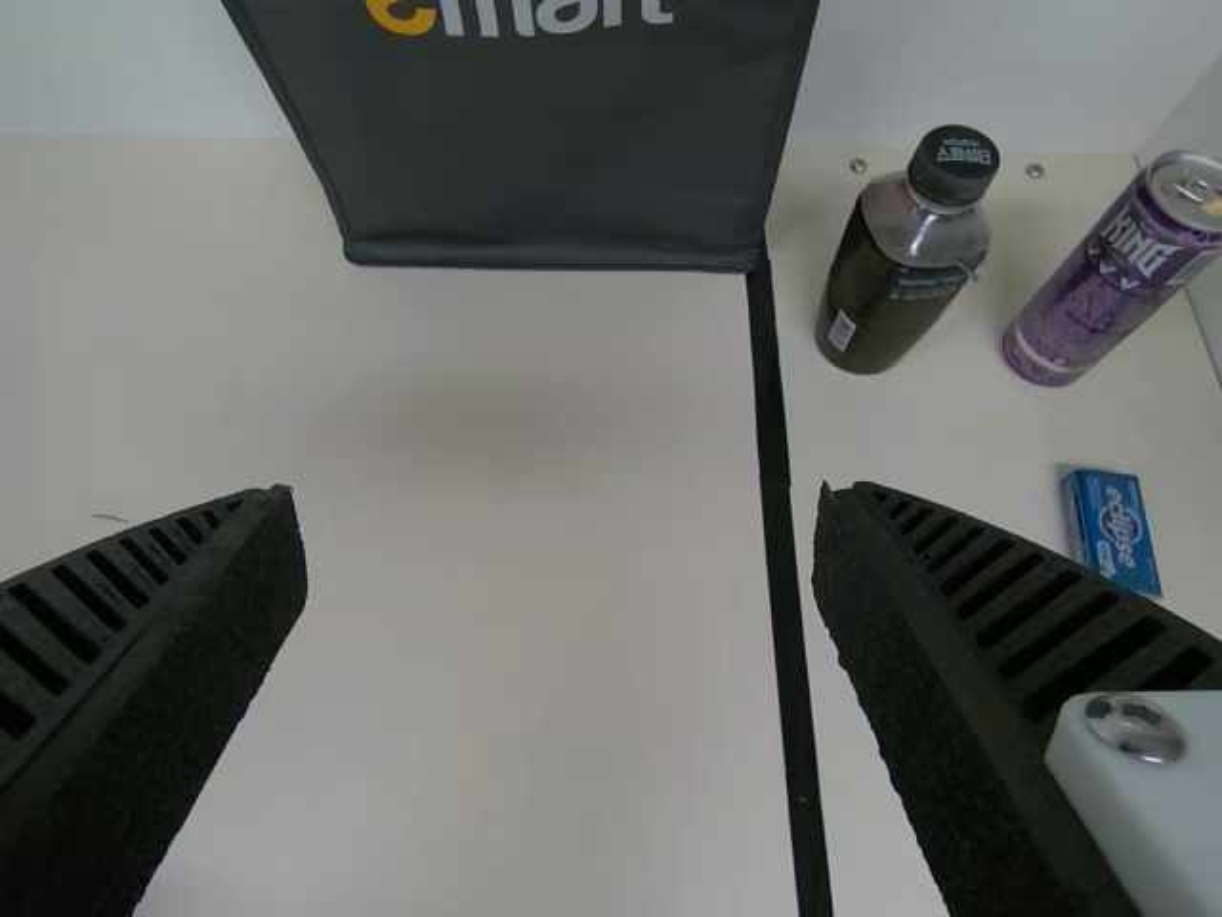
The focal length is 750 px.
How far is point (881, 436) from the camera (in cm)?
48.9
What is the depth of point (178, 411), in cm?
48.9
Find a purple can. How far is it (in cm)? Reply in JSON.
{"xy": [1117, 279], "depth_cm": 41.2}
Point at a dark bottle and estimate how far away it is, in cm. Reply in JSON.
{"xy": [896, 268], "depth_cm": 40.7}
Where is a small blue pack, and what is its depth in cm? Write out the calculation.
Pixel: (1112, 532)
Edges: (1070, 542), (1147, 527)
Apparent size = sqrt((1147 - 1070)^2 + (542 - 527)^2) = 78 px
Actual size ≈ 4.4 cm
Depth = focal length * actual size / apparent size = 750 * 4.4 / 78 = 42.3 cm
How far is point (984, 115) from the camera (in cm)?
57.5
